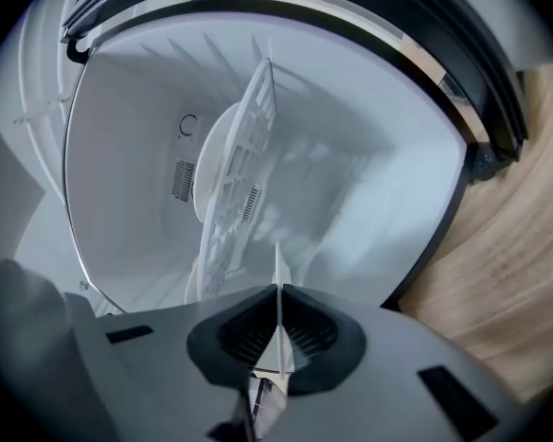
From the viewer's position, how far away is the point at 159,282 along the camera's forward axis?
234mm

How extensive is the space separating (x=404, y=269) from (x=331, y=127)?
0.613 feet

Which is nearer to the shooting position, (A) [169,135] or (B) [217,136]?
(B) [217,136]

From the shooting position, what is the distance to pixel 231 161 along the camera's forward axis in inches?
4.48

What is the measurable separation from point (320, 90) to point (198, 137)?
0.260 m

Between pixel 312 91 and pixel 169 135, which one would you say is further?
pixel 169 135

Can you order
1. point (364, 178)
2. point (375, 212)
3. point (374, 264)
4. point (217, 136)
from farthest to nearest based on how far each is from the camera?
point (364, 178)
point (375, 212)
point (374, 264)
point (217, 136)

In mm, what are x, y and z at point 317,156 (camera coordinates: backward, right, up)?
(-252, 79, 123)

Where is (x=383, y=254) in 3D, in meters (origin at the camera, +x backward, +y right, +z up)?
(-0.125, 0.110, -0.035)

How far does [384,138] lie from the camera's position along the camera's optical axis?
0.395 feet

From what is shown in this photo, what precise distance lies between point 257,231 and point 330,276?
181 millimetres

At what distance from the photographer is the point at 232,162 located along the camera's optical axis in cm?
11.7

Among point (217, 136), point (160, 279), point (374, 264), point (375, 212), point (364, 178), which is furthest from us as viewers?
point (160, 279)

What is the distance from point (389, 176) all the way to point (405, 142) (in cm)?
4.7

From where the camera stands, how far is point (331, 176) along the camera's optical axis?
26.3 centimetres

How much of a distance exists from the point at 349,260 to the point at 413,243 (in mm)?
87

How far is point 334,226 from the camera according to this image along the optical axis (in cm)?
24.0

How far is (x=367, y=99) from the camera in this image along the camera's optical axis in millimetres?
78

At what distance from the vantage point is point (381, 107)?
0.078 metres

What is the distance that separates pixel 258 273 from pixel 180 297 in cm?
18.8

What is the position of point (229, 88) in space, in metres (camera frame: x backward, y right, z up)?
(-0.138, -0.062, 0.169)

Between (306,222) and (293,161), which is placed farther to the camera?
(306,222)

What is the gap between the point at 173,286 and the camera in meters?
0.244
